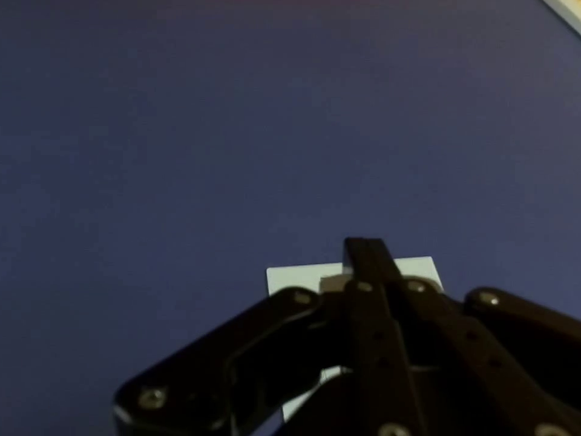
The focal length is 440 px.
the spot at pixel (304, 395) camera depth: 0.123 metres
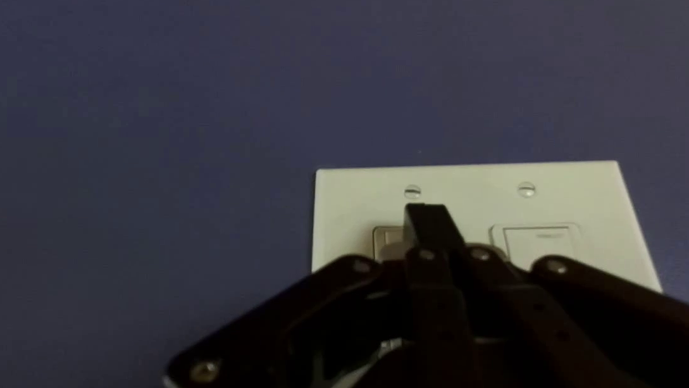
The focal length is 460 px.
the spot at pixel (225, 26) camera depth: 0.238 metres
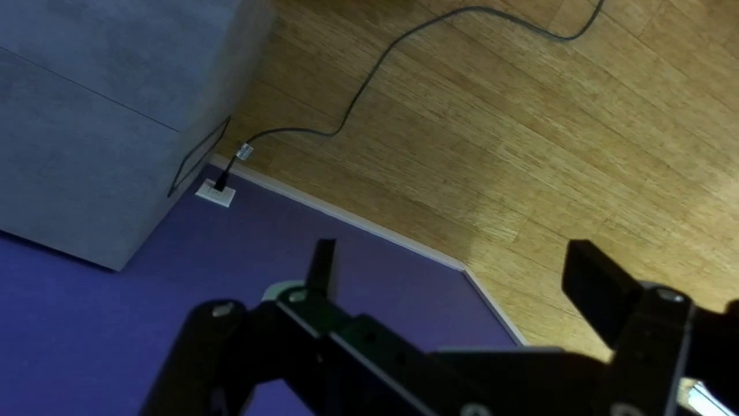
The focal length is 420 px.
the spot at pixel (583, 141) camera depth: 1.701 metres
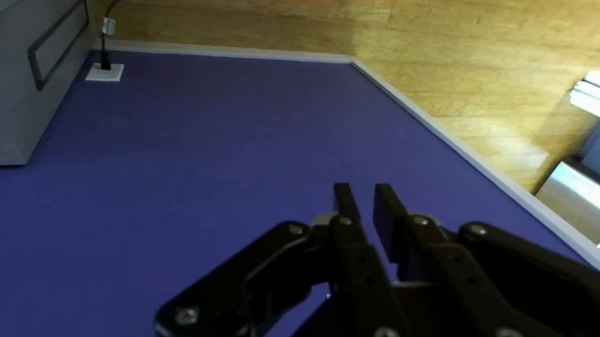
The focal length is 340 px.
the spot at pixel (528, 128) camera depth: 2.677 metres
